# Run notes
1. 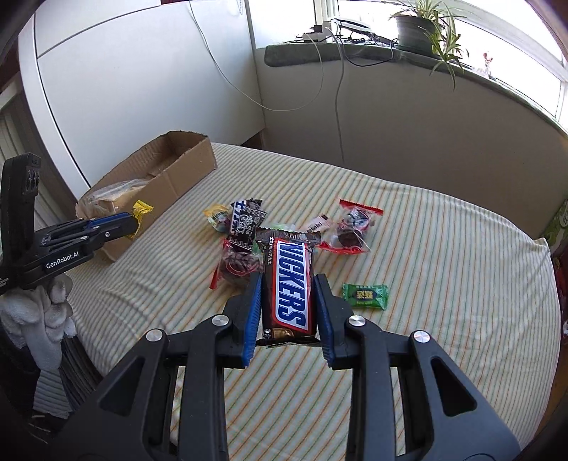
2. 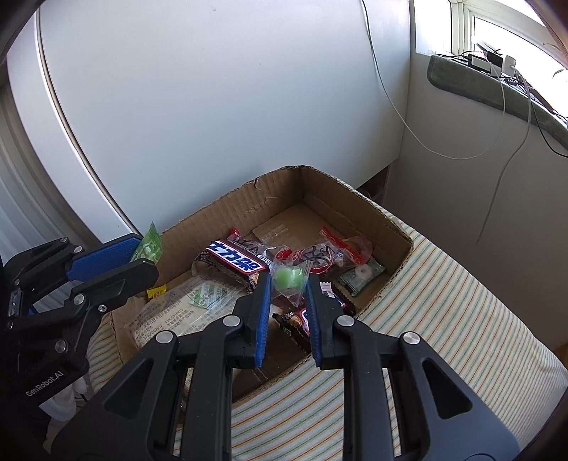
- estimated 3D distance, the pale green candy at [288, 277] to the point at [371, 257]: 13.1 cm
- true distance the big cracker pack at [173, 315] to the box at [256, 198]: 15.8 cm
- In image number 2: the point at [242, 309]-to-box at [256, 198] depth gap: 16.1 cm
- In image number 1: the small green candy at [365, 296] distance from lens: 19.0 cm
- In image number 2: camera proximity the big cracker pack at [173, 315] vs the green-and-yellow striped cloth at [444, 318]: the big cracker pack
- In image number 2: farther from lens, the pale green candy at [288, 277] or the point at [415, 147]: the point at [415, 147]
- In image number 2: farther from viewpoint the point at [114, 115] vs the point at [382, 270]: the point at [382, 270]
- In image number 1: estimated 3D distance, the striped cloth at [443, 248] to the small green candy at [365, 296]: 12.3 cm
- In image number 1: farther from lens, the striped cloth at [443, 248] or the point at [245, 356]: the striped cloth at [443, 248]
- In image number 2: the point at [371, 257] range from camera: 21.4 cm
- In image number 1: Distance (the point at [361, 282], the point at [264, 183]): 20.1 cm
